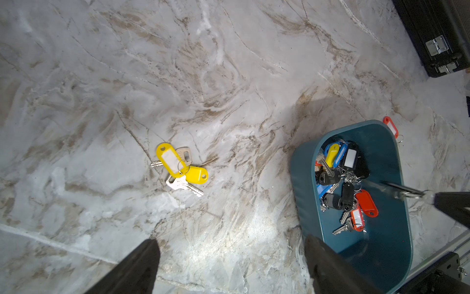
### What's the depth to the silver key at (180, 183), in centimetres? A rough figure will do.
22 cm

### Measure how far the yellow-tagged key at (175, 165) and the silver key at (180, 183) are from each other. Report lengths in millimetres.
25 mm

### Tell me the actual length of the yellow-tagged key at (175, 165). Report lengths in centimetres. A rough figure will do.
5 cm

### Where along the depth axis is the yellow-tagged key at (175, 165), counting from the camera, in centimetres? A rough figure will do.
21 cm

